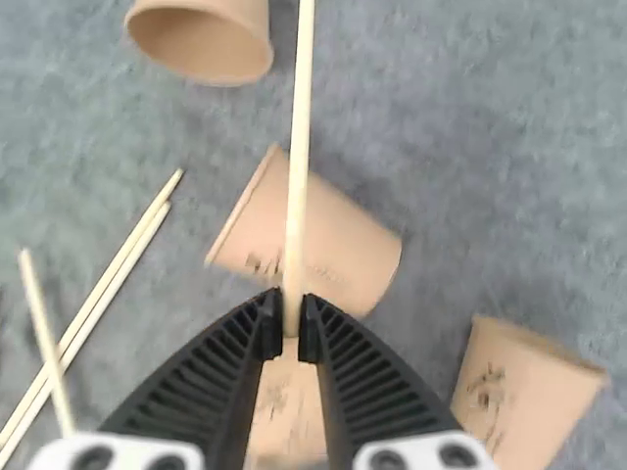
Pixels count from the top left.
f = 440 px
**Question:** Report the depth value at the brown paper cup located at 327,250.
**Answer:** 8in

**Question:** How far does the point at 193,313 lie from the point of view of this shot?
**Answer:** 11in

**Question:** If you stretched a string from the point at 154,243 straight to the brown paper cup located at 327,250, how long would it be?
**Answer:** 4in

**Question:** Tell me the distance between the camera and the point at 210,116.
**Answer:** 11in

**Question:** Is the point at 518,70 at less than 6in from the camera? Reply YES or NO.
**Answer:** NO

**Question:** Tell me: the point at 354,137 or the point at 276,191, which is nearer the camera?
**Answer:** The point at 276,191

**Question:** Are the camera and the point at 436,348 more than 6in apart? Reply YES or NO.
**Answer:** YES

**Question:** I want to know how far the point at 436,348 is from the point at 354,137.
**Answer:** 6in

